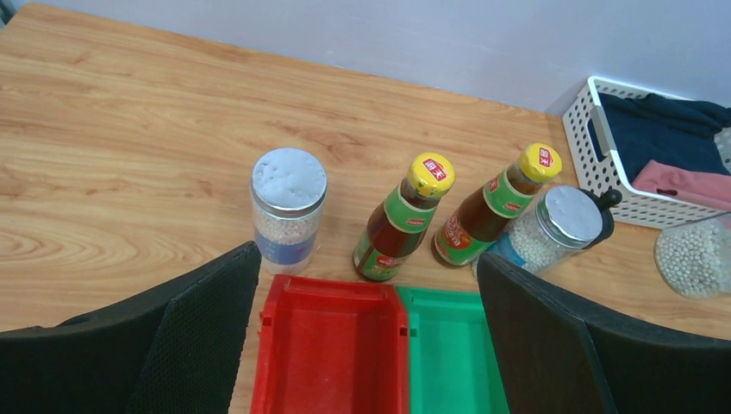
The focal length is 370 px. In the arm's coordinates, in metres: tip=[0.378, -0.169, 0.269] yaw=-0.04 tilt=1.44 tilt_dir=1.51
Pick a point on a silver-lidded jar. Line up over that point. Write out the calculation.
Silver-lidded jar: pixel (289, 207)
Going straight down, the gripper lands at: (312, 365)
Gap right in the picture ≈ -0.039 m
Gap up in the picture ≈ 0.080 m
Picture right, in the arm's axes = (cos(yaw), sin(yaw)) = (cos(-0.04), sin(-0.04)) = (0.999, -0.040)
Picture up, in the arm's axes = (-sin(yaw), cos(yaw)) = (0.040, 0.999)
Move = gap right × picture right + gap up × picture up = -0.039 × (0.999, -0.040) + 0.080 × (0.040, 0.999) = (-0.036, 0.081) m
Goal = tip + move = (0.378, -0.169) + (-0.036, 0.081) = (0.342, -0.088) m
Distance to move = √((-0.036)² + 0.081²) = 0.089 m
Lined up to begin with (within 0.02 m)? 0.089 ≥ 0.02, so no
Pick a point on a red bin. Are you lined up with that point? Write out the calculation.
Red bin: pixel (332, 354)
Going straight down, the gripper lands at: (312, 365)
Gap right in the picture ≈ 0.019 m
Gap up in the picture ≈ 0.013 m
Picture right, in the arm's axes = (cos(yaw), sin(yaw)) = (cos(-0.04), sin(-0.04)) = (0.999, -0.040)
Picture up, in the arm's axes = (-sin(yaw), cos(yaw)) = (0.040, 0.999)
Move = gap right × picture right + gap up × picture up = 0.019 × (0.999, -0.040) + 0.013 × (0.040, 0.999) = (0.020, 0.012) m
Goal = tip + move = (0.378, -0.169) + (0.020, 0.012) = (0.398, -0.157) m
Distance to move = √(0.020² + 0.012²) = 0.023 m
Lined up (within 0.02 m)? 0.023 ≥ 0.02, so no
